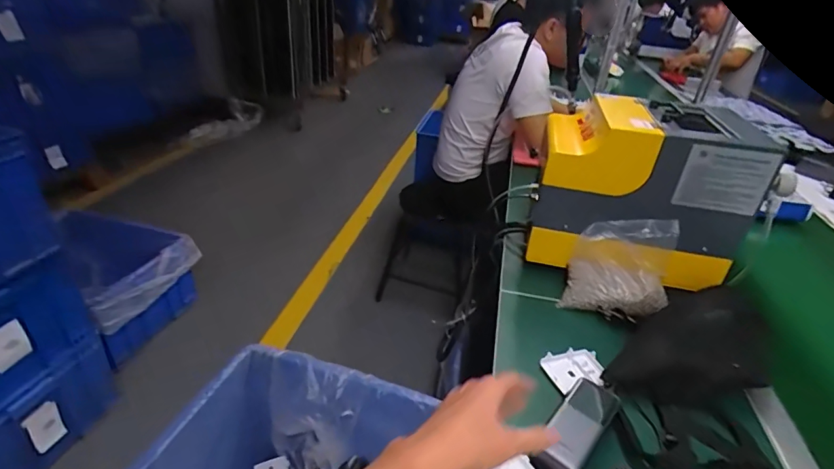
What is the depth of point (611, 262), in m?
0.687
